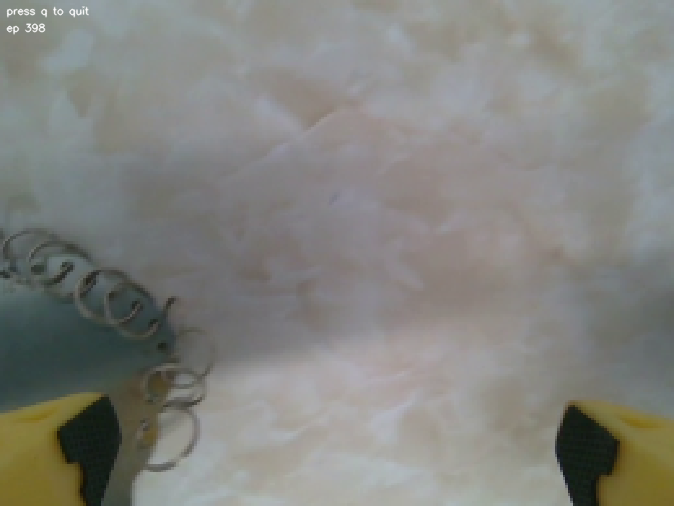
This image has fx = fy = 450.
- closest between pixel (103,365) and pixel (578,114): pixel (103,365)
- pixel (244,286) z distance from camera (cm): 18.3
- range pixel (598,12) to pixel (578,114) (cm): 8.5
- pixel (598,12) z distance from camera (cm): 29.0
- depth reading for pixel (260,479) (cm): 16.7
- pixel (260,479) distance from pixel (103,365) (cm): 7.2
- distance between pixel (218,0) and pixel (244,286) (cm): 14.1
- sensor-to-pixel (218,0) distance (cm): 21.4
